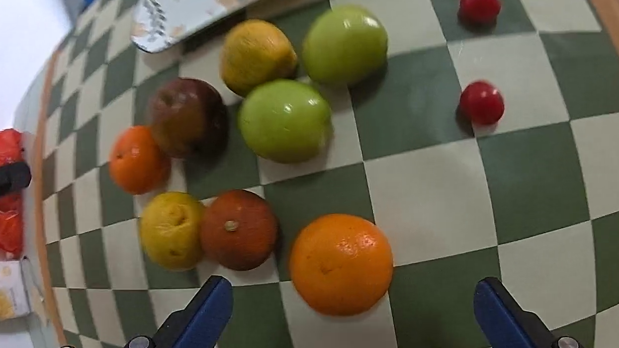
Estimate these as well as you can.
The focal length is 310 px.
Q1. the green apple, width
Report lengths in meters.
A1. 0.061 m.

Q2. How far is the green apple from me, looking through this camera? Report lengths in meters.
A2. 0.179 m.

